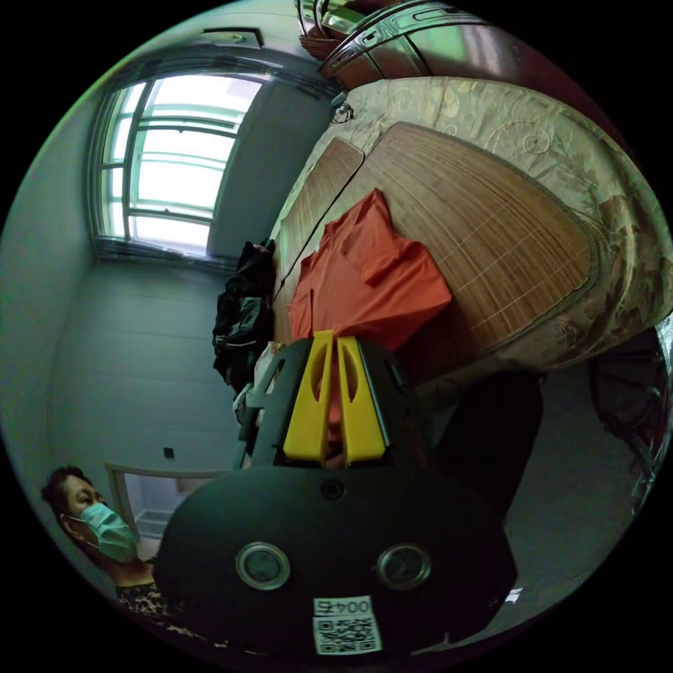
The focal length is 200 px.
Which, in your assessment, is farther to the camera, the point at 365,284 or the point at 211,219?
the point at 211,219

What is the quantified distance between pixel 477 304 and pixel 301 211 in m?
1.355

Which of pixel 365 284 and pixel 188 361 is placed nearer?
pixel 365 284

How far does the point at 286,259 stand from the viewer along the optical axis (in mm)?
1311

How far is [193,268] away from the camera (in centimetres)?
288.6

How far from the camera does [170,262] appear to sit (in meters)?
2.583

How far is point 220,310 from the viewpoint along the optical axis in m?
1.593

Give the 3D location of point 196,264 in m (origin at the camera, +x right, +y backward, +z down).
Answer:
(-2.509, -2.851, -1.375)

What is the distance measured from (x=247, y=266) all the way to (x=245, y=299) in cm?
33.4

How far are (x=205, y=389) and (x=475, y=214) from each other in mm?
3126

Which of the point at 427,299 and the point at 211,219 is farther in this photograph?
the point at 211,219

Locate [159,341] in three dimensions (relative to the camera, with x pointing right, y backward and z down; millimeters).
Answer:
(-2625, -2211, -1)

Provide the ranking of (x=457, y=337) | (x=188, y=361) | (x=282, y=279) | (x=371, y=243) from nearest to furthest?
(x=457, y=337)
(x=371, y=243)
(x=282, y=279)
(x=188, y=361)

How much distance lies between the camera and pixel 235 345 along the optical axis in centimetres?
148.1

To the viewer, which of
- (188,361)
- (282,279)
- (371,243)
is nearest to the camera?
(371,243)

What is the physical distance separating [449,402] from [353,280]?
44.5 cm

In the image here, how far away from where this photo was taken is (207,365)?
99.18 inches

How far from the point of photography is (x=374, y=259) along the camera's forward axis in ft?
1.755

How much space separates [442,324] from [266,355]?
1053 mm

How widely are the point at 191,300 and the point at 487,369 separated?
3.704m

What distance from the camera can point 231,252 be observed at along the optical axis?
116.80 inches

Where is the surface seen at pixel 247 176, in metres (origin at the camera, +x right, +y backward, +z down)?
(-1.150, -1.863, -2.146)

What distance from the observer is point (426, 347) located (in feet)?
1.301
